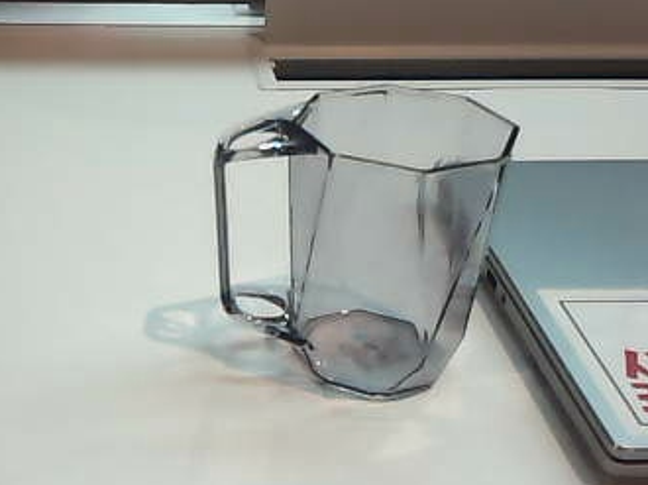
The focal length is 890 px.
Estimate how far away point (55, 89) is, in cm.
63.4
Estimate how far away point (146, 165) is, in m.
0.53
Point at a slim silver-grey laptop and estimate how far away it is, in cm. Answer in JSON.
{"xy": [647, 281], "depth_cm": 38.7}
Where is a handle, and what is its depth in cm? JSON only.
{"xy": [289, 140], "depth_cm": 31.5}
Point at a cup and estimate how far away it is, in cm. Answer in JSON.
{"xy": [395, 167], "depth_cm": 29.1}
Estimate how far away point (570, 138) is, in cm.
57.5
